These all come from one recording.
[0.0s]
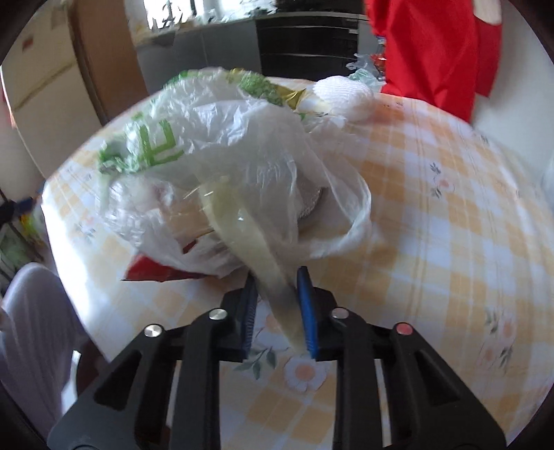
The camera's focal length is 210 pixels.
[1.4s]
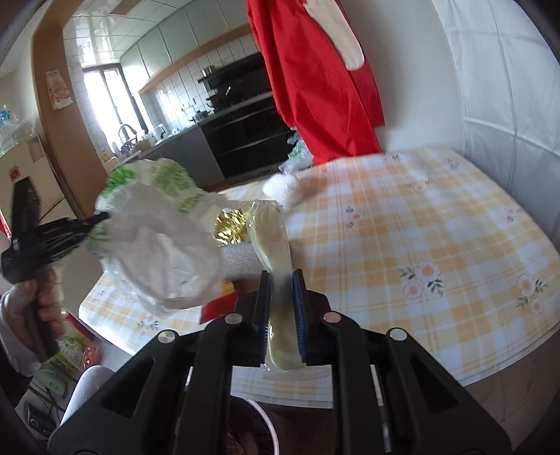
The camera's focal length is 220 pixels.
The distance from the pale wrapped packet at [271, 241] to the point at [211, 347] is 3.3 inches.
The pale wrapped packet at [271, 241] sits 5.4 inches from the camera.
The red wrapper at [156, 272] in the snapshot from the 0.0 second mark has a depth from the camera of 4.7 inches.
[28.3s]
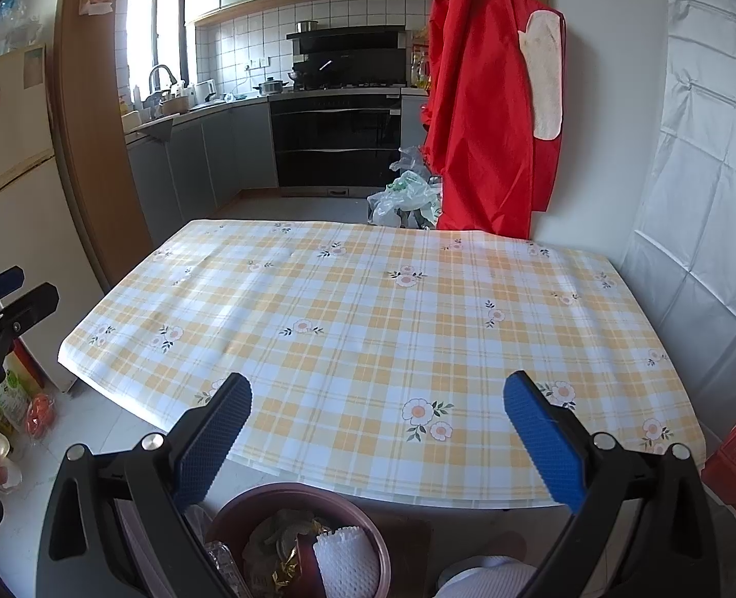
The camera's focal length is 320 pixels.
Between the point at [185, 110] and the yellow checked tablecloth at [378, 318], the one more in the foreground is the yellow checked tablecloth at [378, 318].
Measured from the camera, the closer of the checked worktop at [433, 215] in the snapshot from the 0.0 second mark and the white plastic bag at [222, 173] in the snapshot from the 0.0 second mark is the white plastic bag.
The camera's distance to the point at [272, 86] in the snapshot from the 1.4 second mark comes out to 20.4 inches.
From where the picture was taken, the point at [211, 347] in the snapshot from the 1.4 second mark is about 2.4 inches away.
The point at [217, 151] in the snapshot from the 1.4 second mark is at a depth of 83.5 inches.
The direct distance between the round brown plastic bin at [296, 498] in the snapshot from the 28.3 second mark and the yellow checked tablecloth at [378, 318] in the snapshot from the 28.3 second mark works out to 12.5 inches.
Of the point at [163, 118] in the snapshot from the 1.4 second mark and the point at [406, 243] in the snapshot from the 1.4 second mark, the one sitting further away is the point at [163, 118] in the snapshot from the 1.4 second mark.
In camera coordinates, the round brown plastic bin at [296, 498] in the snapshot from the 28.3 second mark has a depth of 15.9 inches.
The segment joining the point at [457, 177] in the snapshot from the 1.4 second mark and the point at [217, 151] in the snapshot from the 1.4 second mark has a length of 85.1 inches.
